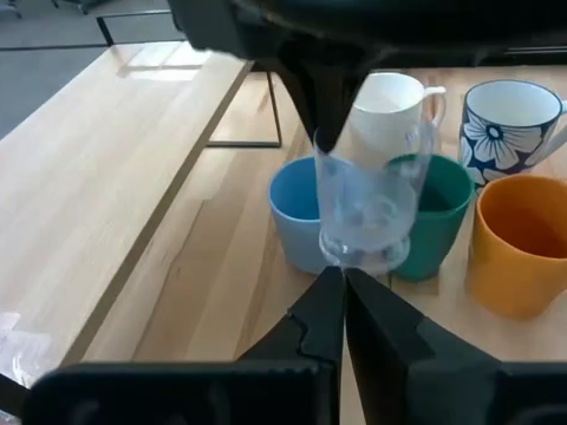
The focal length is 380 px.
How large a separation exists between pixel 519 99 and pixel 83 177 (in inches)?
16.73

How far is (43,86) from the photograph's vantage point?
312.5 cm

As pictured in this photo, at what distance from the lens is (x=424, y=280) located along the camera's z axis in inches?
14.46

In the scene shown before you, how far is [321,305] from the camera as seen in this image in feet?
0.26

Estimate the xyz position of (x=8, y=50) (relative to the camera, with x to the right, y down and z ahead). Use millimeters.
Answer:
(-2662, -1579, 3870)

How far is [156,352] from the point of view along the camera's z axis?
36.9cm

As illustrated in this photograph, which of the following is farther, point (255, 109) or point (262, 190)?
point (255, 109)

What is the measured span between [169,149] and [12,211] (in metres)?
0.13

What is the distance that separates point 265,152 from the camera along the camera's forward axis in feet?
1.85

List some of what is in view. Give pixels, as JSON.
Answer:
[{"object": "glass", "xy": [370, 202]}]

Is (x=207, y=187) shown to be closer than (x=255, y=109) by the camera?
Yes

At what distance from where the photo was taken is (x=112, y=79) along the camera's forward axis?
44.4cm

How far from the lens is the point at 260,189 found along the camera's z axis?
1.669 feet

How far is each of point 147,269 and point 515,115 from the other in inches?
17.16

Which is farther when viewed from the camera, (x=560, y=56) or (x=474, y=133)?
(x=560, y=56)

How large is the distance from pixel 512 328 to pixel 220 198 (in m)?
0.36

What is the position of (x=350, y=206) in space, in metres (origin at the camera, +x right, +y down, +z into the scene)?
(0.042, -0.004, 0.235)

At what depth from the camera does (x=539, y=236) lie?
1.128 ft
